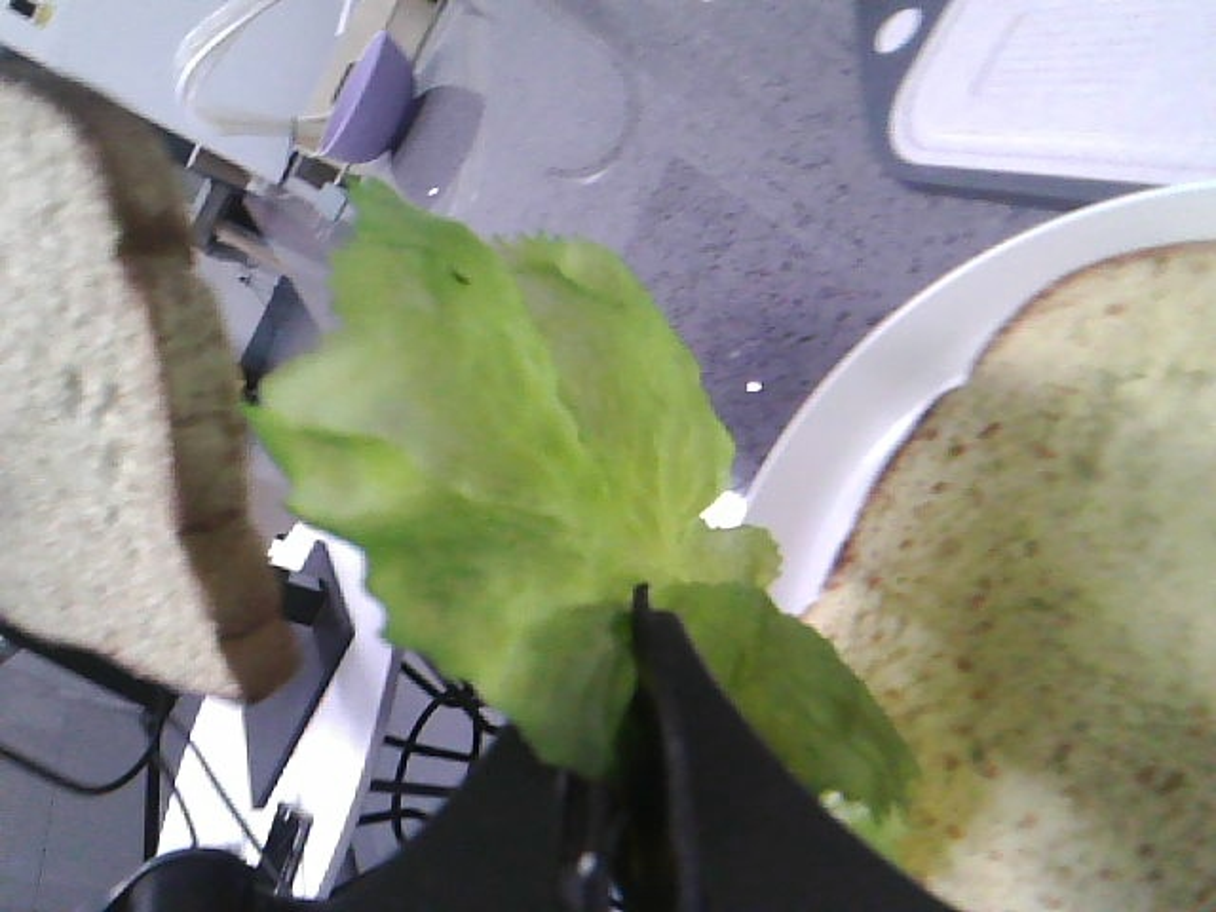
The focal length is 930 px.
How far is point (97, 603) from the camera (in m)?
0.21
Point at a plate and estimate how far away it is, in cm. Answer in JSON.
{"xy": [808, 493], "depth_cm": 24.6}
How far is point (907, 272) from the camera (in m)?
0.27
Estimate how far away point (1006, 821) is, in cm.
15.4
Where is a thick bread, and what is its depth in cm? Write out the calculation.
Position in the image: (133, 559)
Edges: (147, 128), (147, 675)
Apparent size = 675 - 128 = 547 px
Real size ≈ 12.1 cm
Distance from the camera = focal length · real size / apparent size = 930 · 12.1 / 547 = 20.6 cm
